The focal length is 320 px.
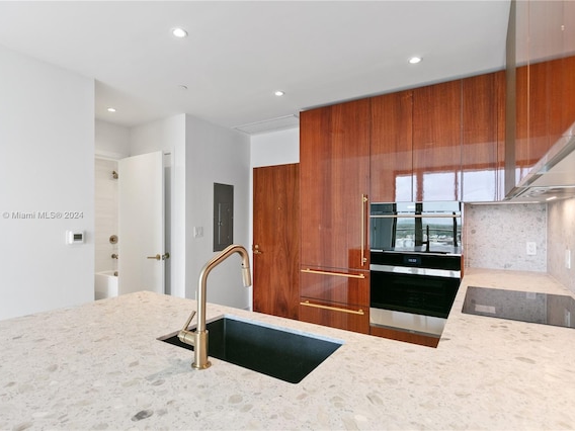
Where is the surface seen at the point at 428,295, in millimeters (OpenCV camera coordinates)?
(1065, 609, 2421)

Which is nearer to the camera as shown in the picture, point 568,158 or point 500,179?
point 568,158

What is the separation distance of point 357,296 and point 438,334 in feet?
2.11

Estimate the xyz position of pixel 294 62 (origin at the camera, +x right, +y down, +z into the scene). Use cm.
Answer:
(4, -107, 220)

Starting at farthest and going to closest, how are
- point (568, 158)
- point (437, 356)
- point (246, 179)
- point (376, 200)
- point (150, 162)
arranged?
point (246, 179)
point (150, 162)
point (376, 200)
point (437, 356)
point (568, 158)

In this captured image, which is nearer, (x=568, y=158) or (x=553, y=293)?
(x=568, y=158)

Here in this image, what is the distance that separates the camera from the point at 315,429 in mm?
591

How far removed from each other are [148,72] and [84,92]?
21.1 inches

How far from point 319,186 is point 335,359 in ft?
6.98

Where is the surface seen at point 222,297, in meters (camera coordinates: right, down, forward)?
(-0.79, 0.99, 3.78)

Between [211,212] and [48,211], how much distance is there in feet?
5.38

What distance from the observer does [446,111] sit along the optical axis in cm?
241

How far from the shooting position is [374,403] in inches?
26.7

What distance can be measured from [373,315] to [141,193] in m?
2.67

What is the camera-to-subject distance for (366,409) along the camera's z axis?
0.66 m

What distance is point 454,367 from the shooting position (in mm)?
844

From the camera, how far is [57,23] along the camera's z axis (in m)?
1.72

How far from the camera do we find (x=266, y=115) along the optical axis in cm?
338

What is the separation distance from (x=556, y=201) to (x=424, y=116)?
1.02 meters

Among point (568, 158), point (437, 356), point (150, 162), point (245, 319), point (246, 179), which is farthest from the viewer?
point (246, 179)

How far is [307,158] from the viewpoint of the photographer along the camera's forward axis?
9.74 feet

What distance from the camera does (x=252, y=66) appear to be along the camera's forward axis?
226cm

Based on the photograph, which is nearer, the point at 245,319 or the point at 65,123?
the point at 245,319
